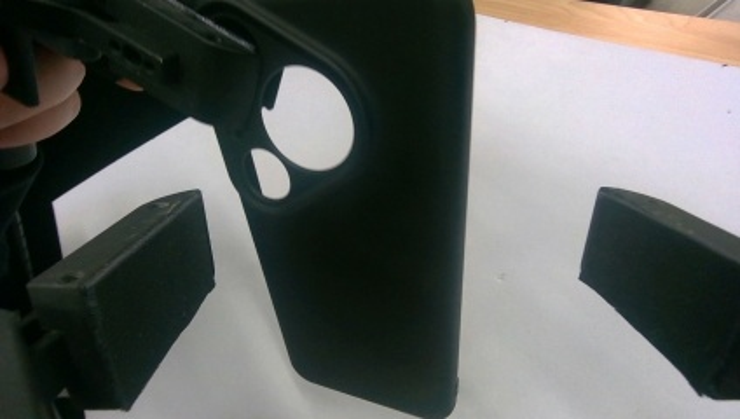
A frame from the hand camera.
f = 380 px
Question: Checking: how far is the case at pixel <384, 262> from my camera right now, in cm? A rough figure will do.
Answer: 13 cm.

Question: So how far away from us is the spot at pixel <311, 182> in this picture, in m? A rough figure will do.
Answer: 0.12 m.

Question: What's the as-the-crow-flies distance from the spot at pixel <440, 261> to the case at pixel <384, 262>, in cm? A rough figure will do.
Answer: 2 cm.

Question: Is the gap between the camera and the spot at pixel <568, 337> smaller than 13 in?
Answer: Yes.

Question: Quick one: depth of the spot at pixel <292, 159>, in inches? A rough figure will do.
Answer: 14 in.

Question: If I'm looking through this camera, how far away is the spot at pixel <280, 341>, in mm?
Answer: 233 mm.

